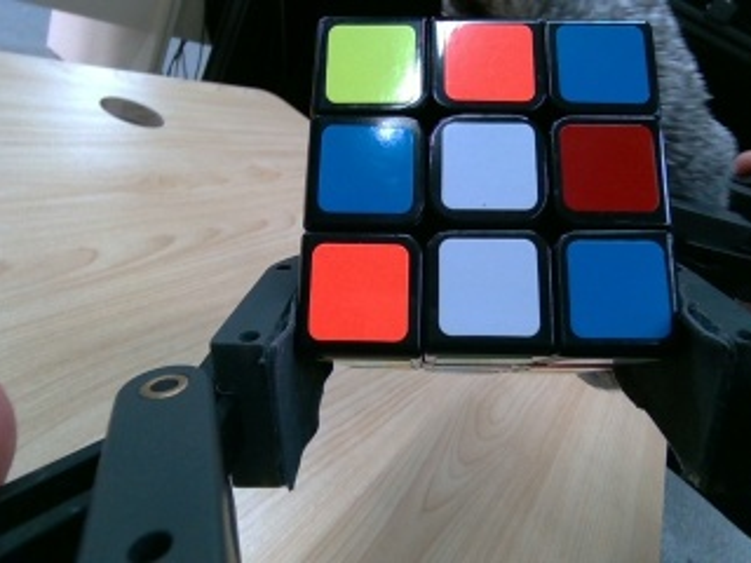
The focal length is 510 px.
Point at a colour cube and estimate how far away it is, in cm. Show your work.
Position in the image: (486, 240)
Opposite edges: (306, 192), (665, 192)
Apparent size = 665 - 306 = 359 px
Actual size ≈ 6.1 cm
Distance from the camera = focal length × actual size / apparent size = 510 × 6.1 / 359 = 8.7 cm
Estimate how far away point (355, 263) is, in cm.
8.4
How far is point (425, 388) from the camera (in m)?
0.327
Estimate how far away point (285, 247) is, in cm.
37.9
